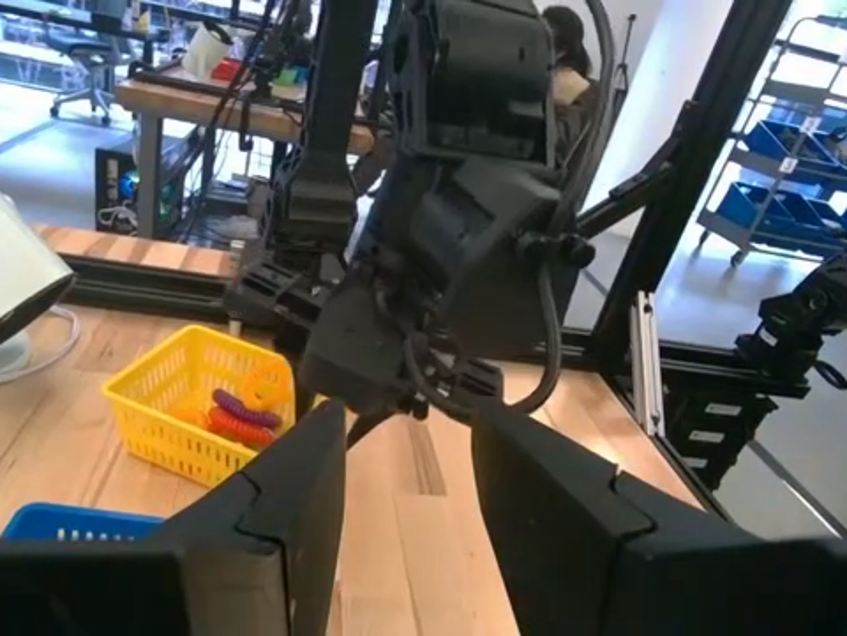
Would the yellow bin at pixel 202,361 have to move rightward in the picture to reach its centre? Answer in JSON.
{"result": "yes"}
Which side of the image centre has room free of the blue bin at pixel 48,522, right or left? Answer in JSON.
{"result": "right"}
